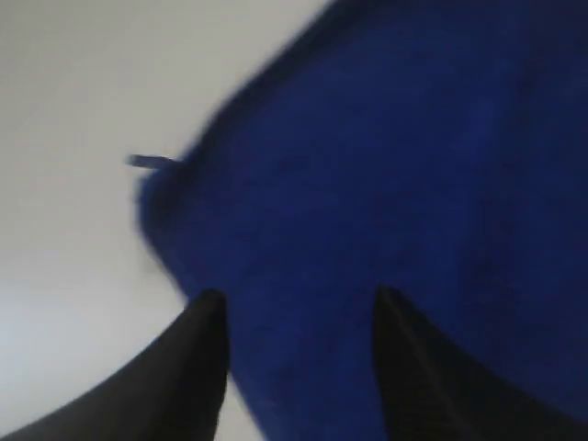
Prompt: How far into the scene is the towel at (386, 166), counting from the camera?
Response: I'd estimate 18.6 centimetres.

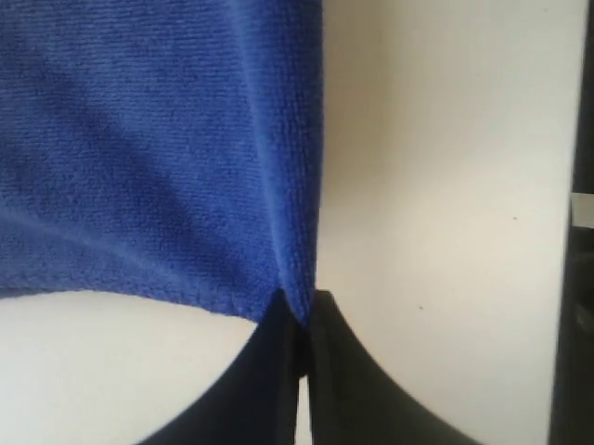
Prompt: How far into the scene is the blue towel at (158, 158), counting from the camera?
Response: I'd estimate 14.0 centimetres.

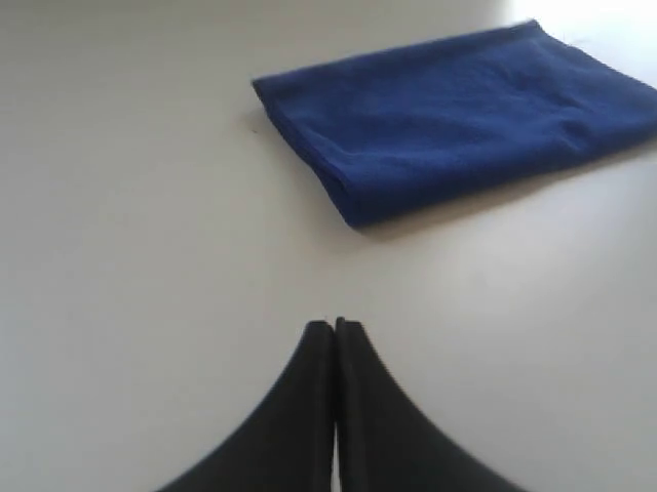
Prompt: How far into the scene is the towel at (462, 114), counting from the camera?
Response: I'd estimate 39.0 centimetres.

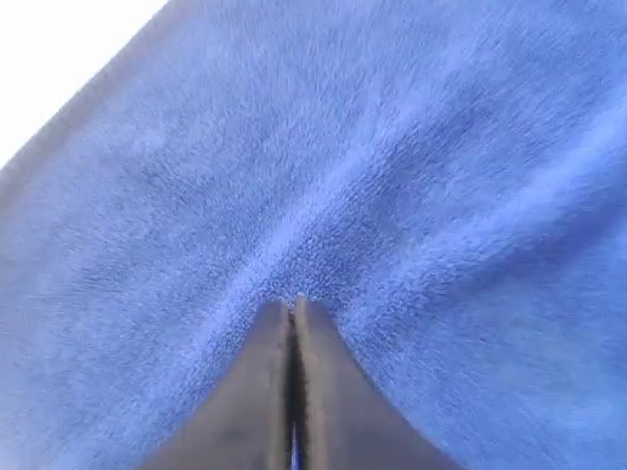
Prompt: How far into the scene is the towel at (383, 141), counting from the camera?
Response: I'd estimate 18.4 centimetres.

